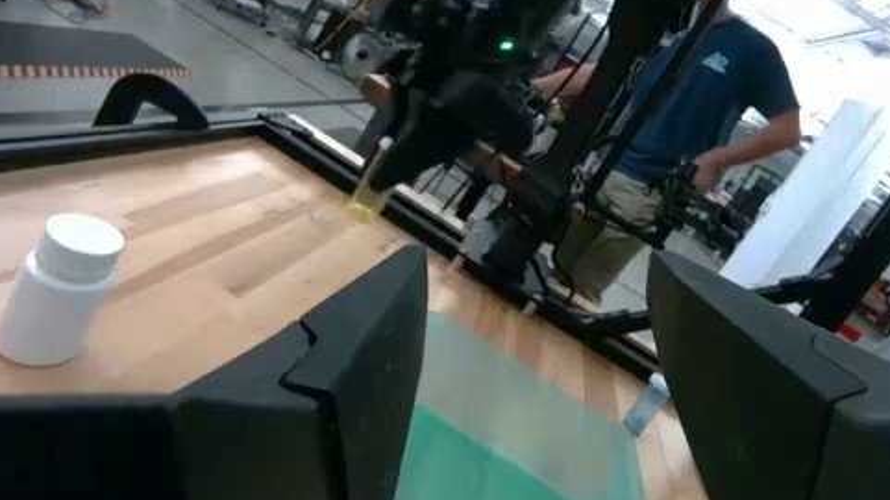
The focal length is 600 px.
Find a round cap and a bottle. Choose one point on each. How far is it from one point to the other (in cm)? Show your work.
Round cap: at (78, 247), depth ~ 29.4 cm
Bottle: at (63, 284), depth ~ 29.6 cm
Difference in the image plane ~ 2.0 cm
Depth difference = 29.6 - 29.4 = 0.2 cm
Straight-line distance = sqrt(difference in the image plane**2 + depth difference**2) = sqrt(2.0**2 + 0.2**2) = 2.0 cm
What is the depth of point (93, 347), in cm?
33.8
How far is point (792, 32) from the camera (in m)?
4.51
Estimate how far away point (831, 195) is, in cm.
366.4
